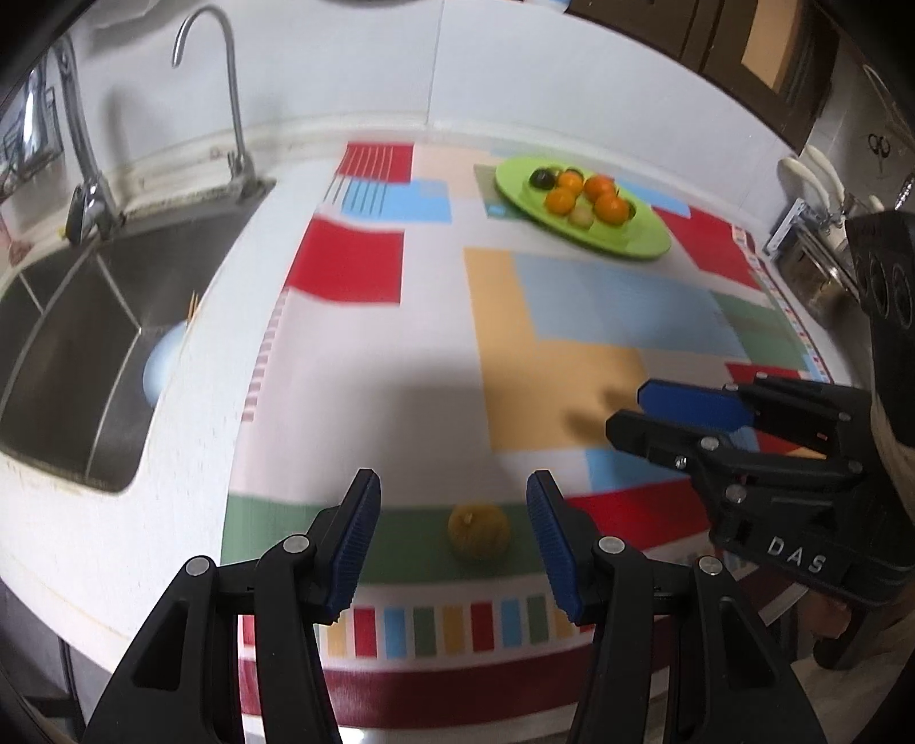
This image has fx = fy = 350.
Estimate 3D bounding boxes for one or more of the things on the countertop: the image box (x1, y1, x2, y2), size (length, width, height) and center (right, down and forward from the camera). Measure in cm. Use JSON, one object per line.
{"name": "round yellow-brown fruit", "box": [447, 504, 511, 561], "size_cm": [2.8, 2.4, 1.9], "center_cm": [0.9, 7.4, 14.8]}

